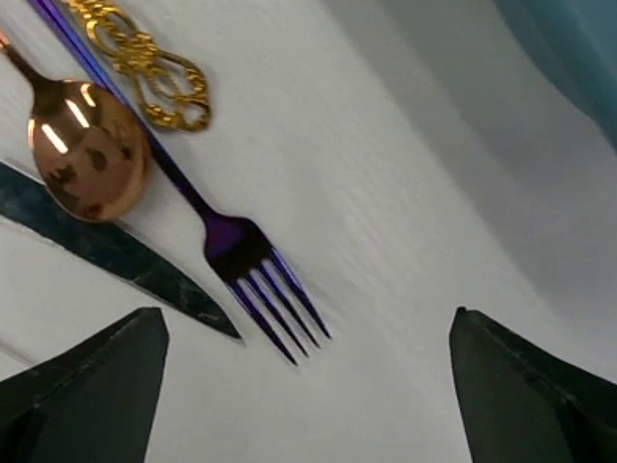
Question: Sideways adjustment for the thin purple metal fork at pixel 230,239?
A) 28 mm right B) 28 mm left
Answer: B) 28 mm left

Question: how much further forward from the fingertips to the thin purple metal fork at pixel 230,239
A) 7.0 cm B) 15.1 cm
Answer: A) 7.0 cm

